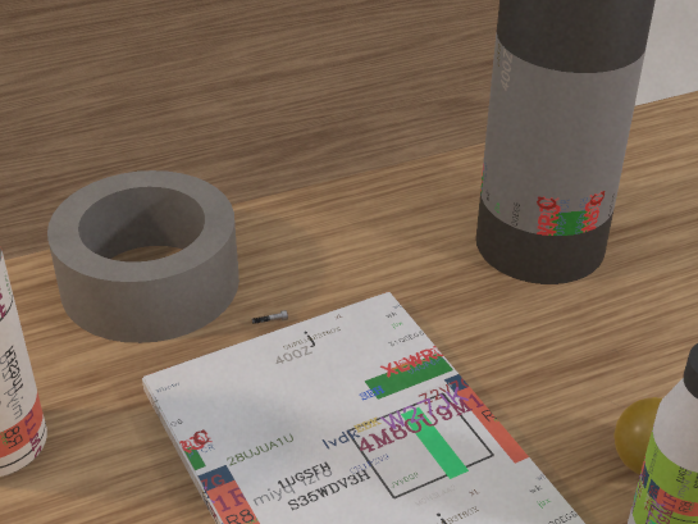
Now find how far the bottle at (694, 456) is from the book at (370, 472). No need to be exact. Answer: Around 0.17 meters, point to point.
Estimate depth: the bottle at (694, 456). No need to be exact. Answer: Roughly 0.49 meters.
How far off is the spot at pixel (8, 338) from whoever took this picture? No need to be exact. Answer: 0.54 meters from the camera.
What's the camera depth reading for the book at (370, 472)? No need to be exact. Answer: The depth is 0.58 meters.
